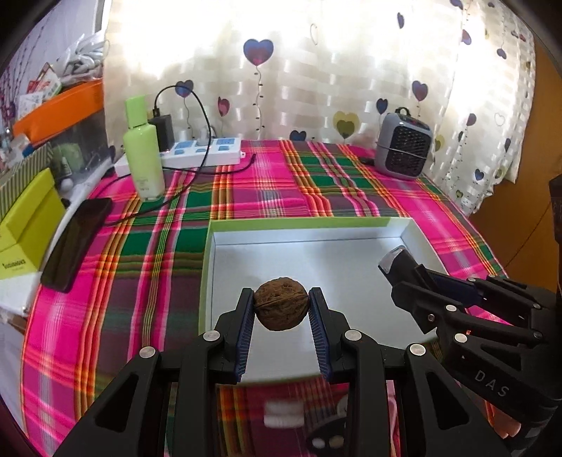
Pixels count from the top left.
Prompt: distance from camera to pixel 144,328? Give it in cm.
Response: 15.3

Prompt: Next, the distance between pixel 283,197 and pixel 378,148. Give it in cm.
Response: 23.4

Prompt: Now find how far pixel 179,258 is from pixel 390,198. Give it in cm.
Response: 33.2

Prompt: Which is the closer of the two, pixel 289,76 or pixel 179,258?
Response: pixel 179,258

